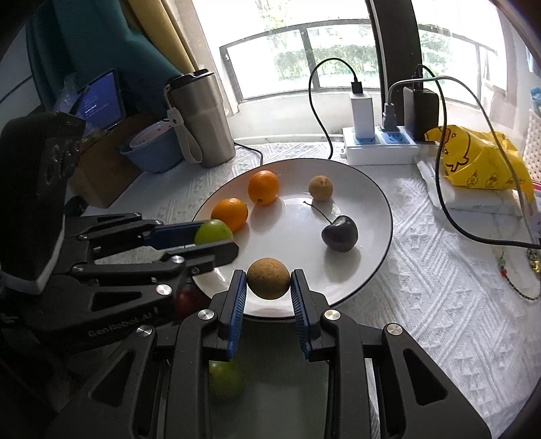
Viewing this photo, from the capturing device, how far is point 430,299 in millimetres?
108

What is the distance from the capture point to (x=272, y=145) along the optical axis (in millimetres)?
339

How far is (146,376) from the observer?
45 millimetres

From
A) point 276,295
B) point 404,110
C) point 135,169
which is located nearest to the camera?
point 276,295

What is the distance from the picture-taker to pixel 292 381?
0.101 metres

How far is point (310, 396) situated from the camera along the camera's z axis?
0.297 ft

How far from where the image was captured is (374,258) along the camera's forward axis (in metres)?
0.123

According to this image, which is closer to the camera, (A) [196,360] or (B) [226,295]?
(A) [196,360]

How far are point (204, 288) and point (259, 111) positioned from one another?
75.28 inches

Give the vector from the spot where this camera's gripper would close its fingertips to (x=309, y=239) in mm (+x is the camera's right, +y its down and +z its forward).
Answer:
(34, -21, 45)

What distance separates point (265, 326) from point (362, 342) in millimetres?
85

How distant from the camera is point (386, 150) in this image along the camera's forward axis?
0.215 m

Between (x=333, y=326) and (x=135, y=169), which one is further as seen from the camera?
(x=135, y=169)

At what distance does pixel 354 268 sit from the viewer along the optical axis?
0.136 meters

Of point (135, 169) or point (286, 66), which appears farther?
point (286, 66)

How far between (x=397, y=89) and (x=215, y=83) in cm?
28.6

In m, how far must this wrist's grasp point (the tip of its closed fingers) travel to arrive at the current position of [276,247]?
0.052

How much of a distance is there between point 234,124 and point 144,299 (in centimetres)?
211.6

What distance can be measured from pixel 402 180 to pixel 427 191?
0.033 metres

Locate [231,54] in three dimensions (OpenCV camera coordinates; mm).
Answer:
(-328, -1513, 1425)

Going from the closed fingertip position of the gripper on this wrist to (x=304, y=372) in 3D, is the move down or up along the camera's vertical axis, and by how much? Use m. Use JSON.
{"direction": "down", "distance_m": 0.059}

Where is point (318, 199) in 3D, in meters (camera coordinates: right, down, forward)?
(0.050, -0.021, 0.200)

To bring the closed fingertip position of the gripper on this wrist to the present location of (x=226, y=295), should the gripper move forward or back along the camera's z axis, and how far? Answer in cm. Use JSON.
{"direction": "back", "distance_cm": 3.4}

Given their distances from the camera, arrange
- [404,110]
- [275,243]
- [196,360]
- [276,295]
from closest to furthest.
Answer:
1. [196,360]
2. [276,295]
3. [275,243]
4. [404,110]

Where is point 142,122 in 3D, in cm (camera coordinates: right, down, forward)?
(-30.3, -23.8, 39.7)

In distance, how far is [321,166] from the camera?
21.2 cm

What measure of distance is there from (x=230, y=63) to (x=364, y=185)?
1959mm
